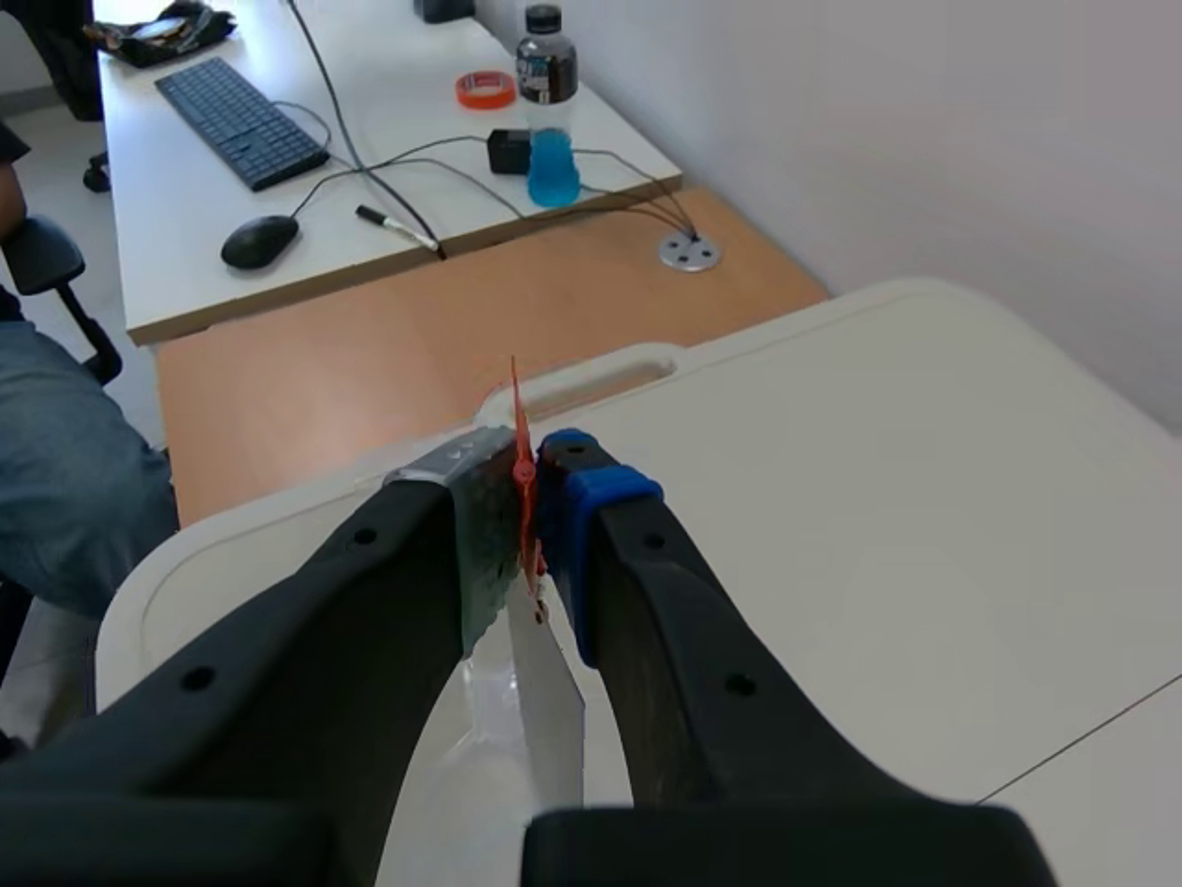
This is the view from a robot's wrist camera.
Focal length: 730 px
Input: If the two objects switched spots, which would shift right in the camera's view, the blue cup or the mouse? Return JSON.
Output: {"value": "the mouse"}
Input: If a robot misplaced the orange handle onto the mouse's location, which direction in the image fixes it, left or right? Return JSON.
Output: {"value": "right"}
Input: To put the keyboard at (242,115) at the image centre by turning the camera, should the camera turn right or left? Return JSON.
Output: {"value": "left"}
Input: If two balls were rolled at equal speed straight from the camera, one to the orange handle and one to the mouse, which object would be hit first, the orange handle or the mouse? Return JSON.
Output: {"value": "the orange handle"}
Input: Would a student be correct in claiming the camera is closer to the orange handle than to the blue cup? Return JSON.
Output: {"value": "yes"}
